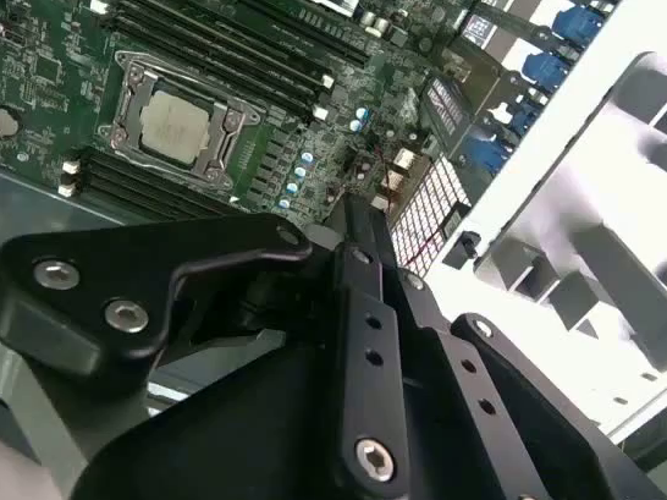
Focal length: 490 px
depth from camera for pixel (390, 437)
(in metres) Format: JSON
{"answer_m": 0.070}
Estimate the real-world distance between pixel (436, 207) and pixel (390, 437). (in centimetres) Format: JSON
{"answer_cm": 22.1}
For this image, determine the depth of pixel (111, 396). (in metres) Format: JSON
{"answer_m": 0.072}
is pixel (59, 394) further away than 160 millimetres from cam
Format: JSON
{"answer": false}
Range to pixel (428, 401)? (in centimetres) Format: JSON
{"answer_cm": 9.3}
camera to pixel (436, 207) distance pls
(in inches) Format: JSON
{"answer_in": 11.0}
